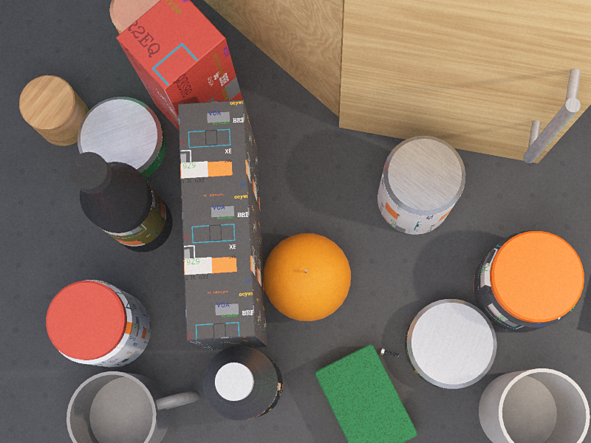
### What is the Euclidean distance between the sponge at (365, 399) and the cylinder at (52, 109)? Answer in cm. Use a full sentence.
The Euclidean distance from the sponge at (365, 399) to the cylinder at (52, 109) measures 40.8 cm.

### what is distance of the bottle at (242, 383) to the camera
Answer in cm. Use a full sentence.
Seen from the camera, the bottle at (242, 383) lies at a depth of 77.5 cm.

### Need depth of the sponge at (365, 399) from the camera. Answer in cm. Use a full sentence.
From where the picture was taken, the sponge at (365, 399) is about 91.1 cm away.

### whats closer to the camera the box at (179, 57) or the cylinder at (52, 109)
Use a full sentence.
For the box at (179, 57) versus the cylinder at (52, 109), closer to the camera is the box.

